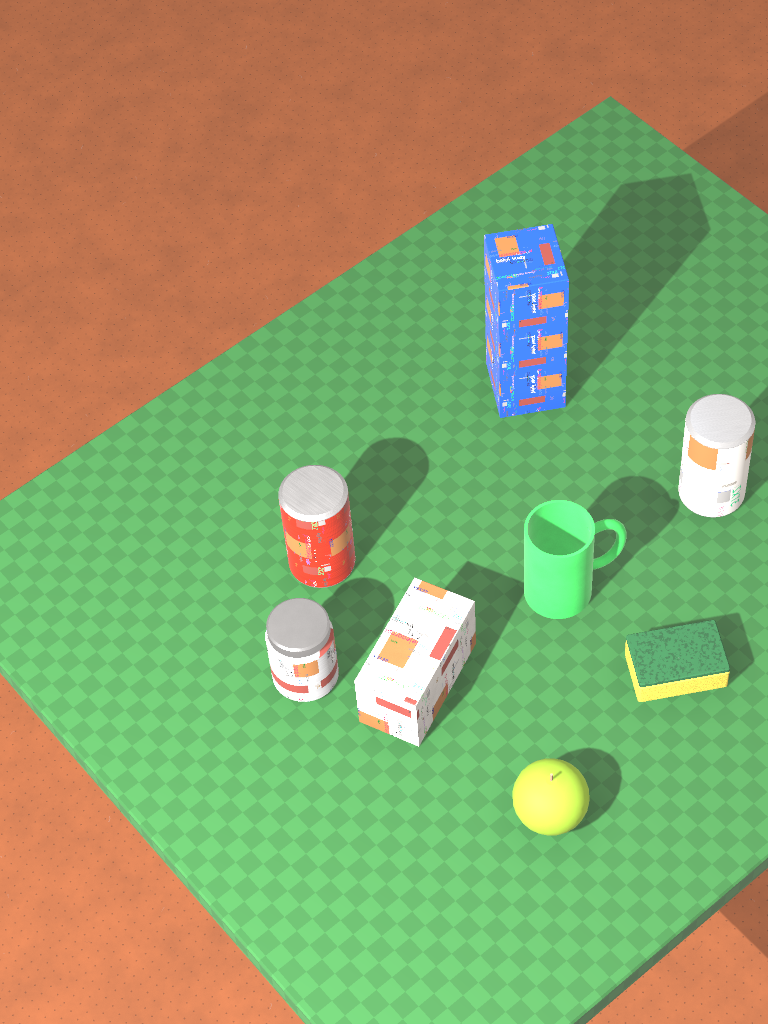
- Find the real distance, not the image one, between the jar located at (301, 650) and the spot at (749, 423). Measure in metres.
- 0.48 meters.
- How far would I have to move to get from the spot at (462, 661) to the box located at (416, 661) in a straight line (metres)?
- 0.09 meters.
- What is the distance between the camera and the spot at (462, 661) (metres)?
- 2.05 meters.
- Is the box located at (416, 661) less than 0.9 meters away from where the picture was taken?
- No.
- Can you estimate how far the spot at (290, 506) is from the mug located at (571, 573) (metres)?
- 0.27 meters.
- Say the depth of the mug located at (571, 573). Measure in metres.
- 2.02 meters.
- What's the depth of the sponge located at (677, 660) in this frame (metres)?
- 2.01 meters.
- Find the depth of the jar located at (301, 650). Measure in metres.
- 1.97 meters.
